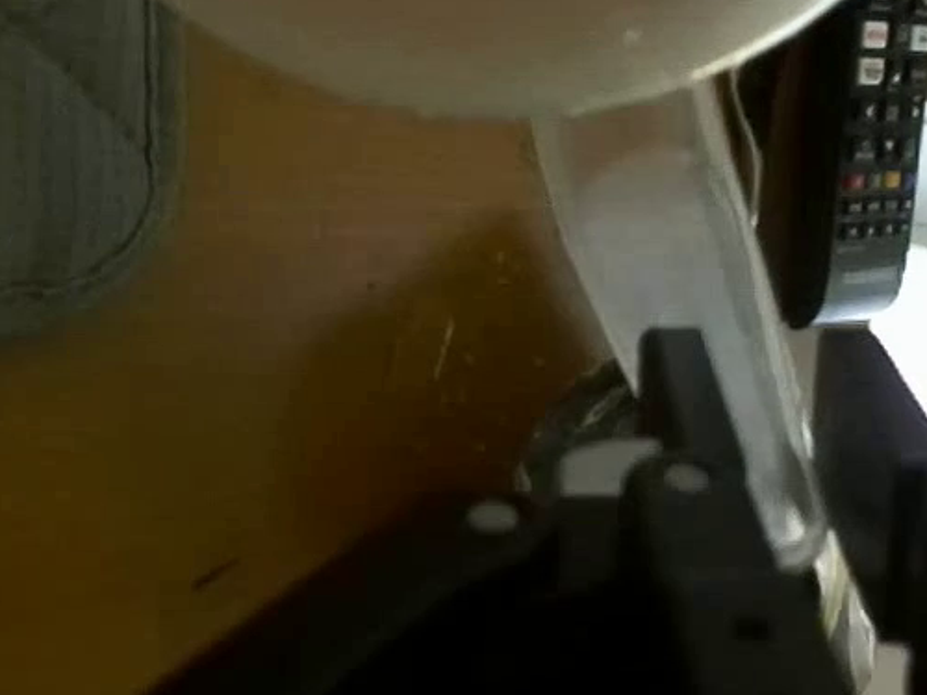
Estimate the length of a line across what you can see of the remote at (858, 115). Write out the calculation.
True span: about 4.0 cm
Opposite edges: (789, 106), (919, 124)
Apparent span = sqrt((919 - 789)^2 + (124 - 106)^2) = 131 px
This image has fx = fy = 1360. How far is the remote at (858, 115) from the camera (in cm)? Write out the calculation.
Distance = focal length * true span / apparent span = 1360 * 4.0 / 131 = 41.5 cm
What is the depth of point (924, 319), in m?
1.65
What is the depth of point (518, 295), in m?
0.34
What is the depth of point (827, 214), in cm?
38.7
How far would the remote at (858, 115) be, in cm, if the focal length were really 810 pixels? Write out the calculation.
Distance = focal length * true span / apparent span = 810 * 4.0 / 131 = 24.7 cm
